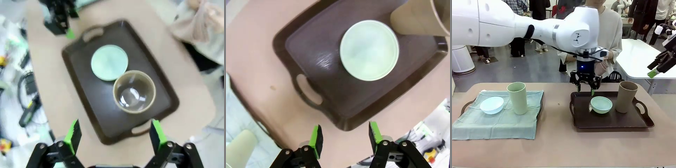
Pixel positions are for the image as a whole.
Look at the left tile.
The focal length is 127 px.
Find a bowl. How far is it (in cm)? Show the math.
Location: (109, 62)
Opposite edges: (95, 75), (122, 49)
Apparent size = √((122 − 95)² + (75 − 49)²) = 37 px
Real size ≈ 11.6 cm
Distance = focal length × real size / apparent size = 127 × 11.6 / 37 = 39.8 cm
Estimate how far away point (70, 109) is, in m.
0.425
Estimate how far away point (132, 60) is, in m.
0.434
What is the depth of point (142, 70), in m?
0.426
